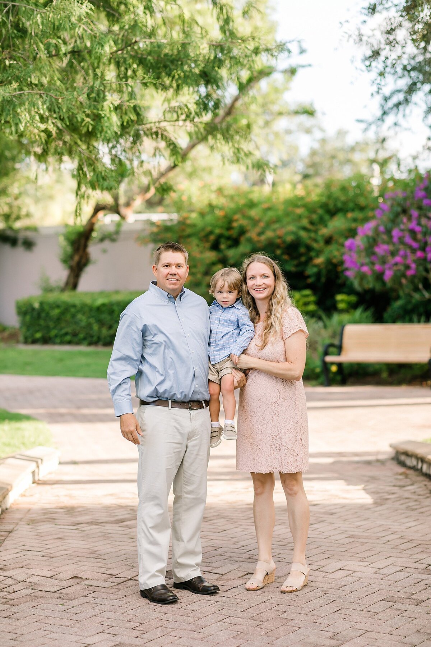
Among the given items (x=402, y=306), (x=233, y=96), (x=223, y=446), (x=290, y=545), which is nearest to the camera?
(x=290, y=545)

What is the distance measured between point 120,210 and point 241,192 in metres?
4.77

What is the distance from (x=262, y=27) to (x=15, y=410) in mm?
6166

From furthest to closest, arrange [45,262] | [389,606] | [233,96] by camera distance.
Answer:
1. [45,262]
2. [233,96]
3. [389,606]

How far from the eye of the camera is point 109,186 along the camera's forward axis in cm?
595

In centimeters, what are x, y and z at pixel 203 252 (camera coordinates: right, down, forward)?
(-29, -170, 1783)

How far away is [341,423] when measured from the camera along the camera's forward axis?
9.43 metres

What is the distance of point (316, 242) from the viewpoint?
16469 mm

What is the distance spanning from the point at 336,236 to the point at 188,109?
9834 millimetres

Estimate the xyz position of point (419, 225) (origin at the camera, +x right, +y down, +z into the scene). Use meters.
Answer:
(3.60, -1.72, 13.04)

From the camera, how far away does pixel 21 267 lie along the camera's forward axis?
24875 mm

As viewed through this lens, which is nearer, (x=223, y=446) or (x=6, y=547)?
(x=6, y=547)

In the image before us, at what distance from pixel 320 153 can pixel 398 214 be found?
1814 inches

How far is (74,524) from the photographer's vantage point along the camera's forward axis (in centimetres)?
556

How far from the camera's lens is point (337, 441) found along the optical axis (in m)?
8.45

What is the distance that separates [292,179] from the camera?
44594 mm

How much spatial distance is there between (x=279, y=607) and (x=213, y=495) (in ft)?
8.22

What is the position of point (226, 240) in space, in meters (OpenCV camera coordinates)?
(0.27, -2.01, 17.97)

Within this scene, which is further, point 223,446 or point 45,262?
point 45,262

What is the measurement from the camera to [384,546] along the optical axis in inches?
194

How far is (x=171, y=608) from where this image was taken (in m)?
3.92

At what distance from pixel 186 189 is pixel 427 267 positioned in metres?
8.88

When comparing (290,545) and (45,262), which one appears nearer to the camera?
(290,545)
